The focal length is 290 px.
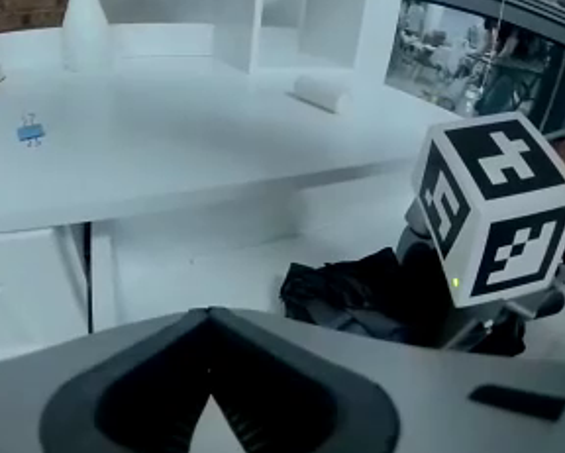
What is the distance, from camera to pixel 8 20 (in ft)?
1.583

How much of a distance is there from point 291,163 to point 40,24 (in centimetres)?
103.4

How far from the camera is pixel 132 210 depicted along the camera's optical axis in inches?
7.23

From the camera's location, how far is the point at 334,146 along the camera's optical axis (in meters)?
0.302

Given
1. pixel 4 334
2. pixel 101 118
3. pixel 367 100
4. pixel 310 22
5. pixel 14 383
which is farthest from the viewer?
pixel 310 22

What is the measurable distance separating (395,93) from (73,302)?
61.7 centimetres

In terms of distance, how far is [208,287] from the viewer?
297mm

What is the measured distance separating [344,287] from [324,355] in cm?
15.3

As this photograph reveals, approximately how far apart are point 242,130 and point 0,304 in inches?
10.95

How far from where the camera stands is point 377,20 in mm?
681

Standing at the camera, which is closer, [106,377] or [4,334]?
[106,377]

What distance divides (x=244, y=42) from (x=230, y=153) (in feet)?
1.232

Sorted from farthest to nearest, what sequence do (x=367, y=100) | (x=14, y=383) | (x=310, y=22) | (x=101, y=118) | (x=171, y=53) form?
(x=310, y=22)
(x=171, y=53)
(x=367, y=100)
(x=101, y=118)
(x=14, y=383)

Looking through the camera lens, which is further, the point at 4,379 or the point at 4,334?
the point at 4,334

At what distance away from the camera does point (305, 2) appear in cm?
65.9

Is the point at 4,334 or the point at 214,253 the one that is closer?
the point at 4,334

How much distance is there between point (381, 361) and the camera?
0.085 metres

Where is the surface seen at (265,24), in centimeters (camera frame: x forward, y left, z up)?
(72.4, 2.2, 56.9)

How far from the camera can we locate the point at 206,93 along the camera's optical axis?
38.0cm

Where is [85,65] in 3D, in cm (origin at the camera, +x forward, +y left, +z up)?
(40.2, 35.1, 28.6)

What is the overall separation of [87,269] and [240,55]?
49.5cm

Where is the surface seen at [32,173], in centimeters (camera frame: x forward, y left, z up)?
(17.5, 19.2, 3.3)

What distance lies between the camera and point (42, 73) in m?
0.374
